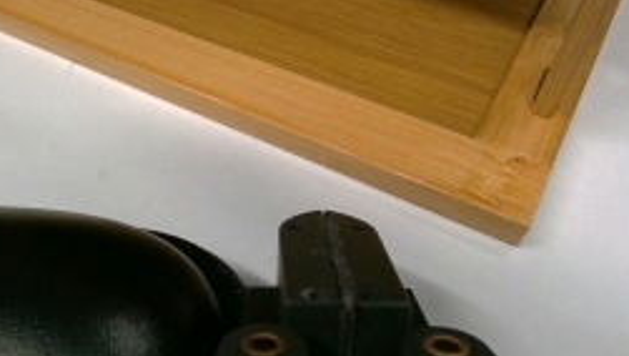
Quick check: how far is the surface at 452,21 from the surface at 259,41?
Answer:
about 6 centimetres
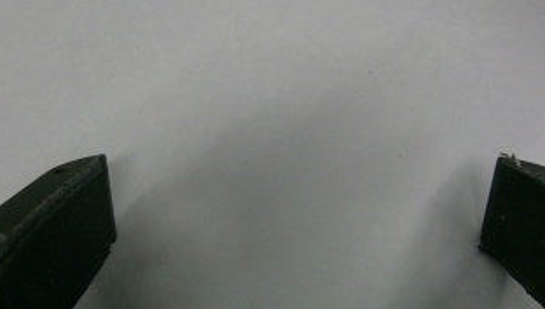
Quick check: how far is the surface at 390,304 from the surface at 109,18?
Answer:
about 13 centimetres
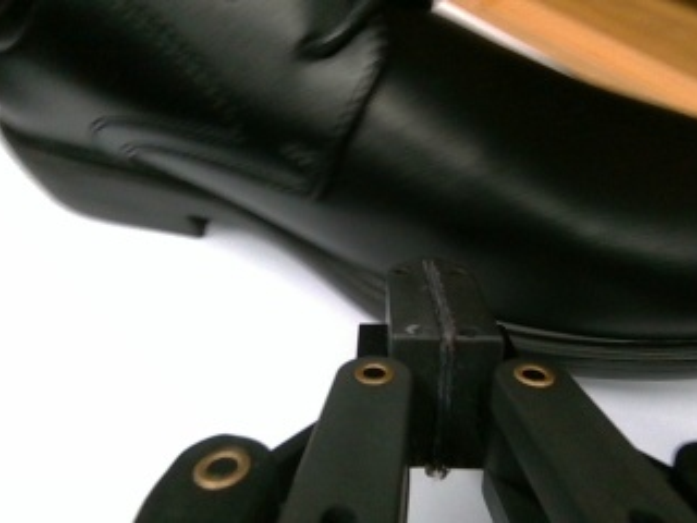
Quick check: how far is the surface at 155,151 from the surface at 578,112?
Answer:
about 12 centimetres
